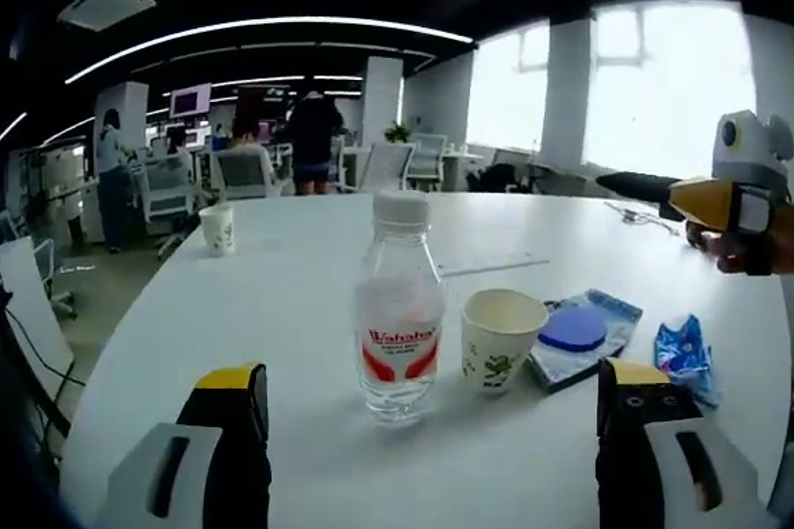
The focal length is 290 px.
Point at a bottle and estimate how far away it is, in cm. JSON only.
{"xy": [400, 299], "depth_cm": 15.6}
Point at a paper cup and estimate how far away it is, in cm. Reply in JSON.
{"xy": [217, 219], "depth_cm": 42.2}
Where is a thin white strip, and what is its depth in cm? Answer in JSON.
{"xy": [283, 19], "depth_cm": 272.3}
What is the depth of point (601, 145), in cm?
231.4
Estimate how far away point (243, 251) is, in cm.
47.3
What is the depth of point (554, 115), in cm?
282.3
